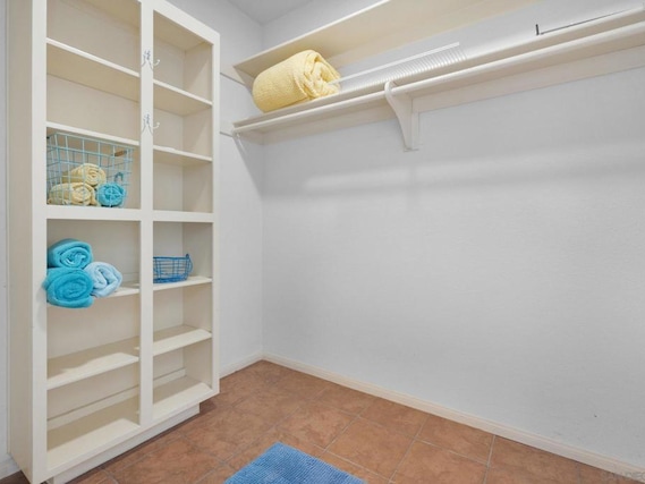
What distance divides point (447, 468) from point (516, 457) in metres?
0.36

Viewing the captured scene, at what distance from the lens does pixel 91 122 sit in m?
1.67

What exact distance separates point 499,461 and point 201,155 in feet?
7.13

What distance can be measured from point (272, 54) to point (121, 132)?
1086 mm

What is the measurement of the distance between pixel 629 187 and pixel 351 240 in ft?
4.64

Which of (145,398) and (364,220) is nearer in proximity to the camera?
(145,398)

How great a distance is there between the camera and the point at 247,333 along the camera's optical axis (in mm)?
2593

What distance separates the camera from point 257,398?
82.5 inches

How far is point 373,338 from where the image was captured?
217 cm

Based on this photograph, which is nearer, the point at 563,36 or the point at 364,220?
the point at 563,36

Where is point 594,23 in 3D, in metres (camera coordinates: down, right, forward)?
(-0.84, 1.05, 1.26)

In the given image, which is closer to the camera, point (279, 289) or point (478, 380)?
point (478, 380)

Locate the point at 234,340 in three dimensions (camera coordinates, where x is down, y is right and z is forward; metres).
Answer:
(0.74, -0.67, 2.48)

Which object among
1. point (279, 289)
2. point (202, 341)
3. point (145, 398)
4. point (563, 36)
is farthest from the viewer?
point (279, 289)

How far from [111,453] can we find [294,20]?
2.92 meters

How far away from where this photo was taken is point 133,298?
5.91 feet

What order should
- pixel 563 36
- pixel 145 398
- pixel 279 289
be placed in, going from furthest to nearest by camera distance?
pixel 279 289
pixel 145 398
pixel 563 36

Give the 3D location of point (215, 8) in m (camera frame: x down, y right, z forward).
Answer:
(-1.61, -0.74, 2.27)

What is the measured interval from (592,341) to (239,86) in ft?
8.71

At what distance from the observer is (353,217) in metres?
2.23

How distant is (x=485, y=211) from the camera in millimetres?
1753

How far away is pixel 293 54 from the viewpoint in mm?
2215

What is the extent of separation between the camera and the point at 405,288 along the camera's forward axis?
203 centimetres
